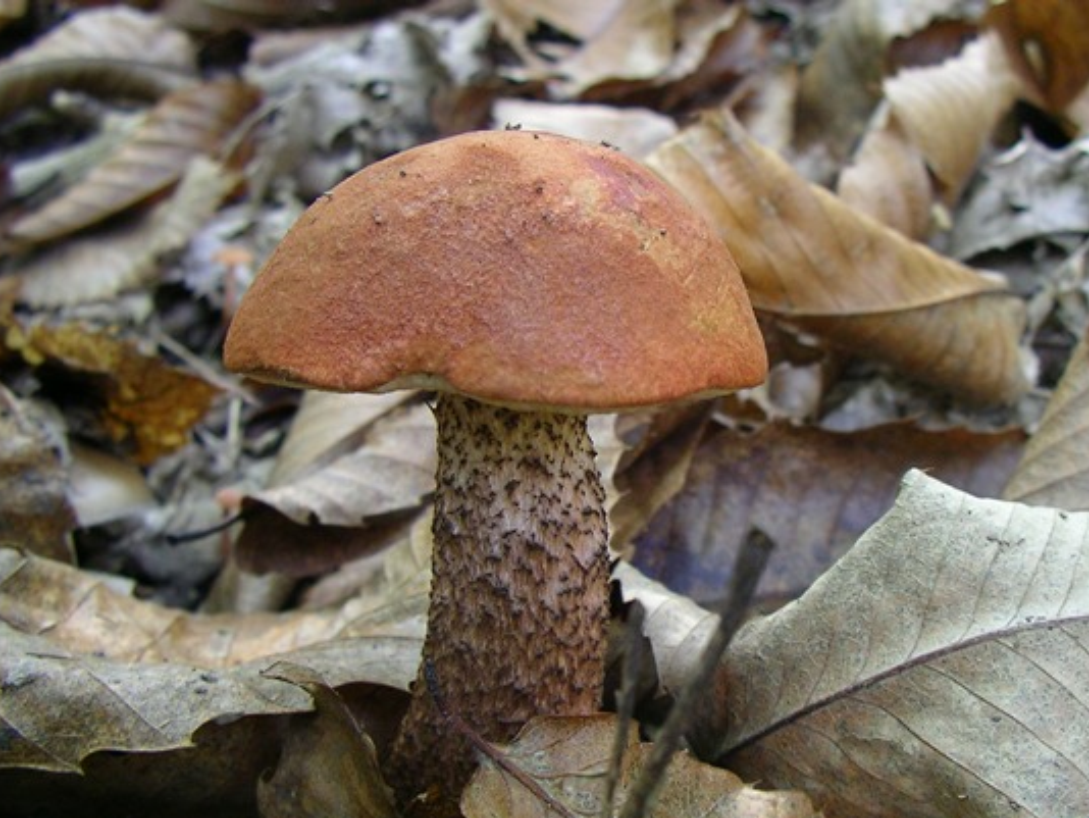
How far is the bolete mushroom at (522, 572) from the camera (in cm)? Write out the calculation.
Endpoints: (377, 163), (599, 709)
Physical span ≈ 9.9 cm
Apparent span = √((599 − 377)² + (709 − 163)²) = 589 px
Focal length ≈ 1430 px
Distance = focal length × physical span / apparent span = 1430 × 9.9 / 589 = 24.0 cm
